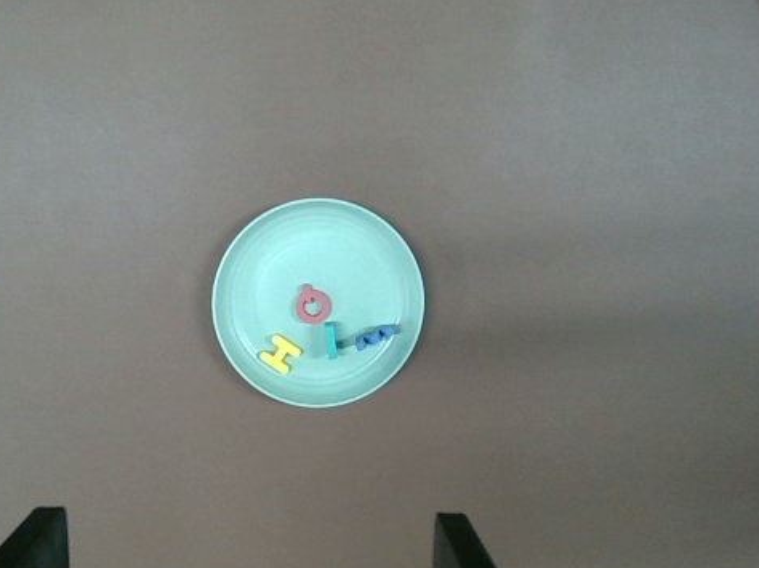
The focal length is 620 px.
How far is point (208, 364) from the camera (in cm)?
61.8
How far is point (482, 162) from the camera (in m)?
0.592
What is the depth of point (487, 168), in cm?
59.3
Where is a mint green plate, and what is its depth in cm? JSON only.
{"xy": [330, 245], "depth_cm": 59.9}
